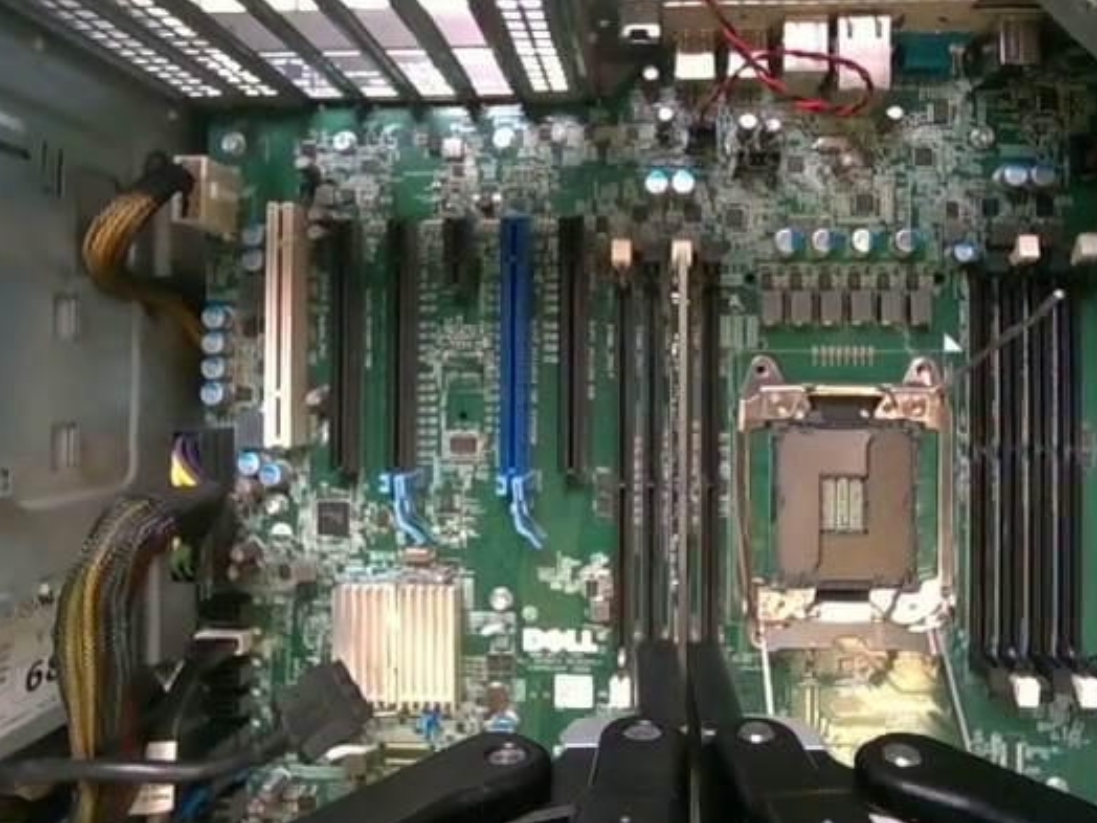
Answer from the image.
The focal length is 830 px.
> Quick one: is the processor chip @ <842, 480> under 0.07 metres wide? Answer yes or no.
yes
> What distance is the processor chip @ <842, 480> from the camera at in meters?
Depth: 0.290 metres.
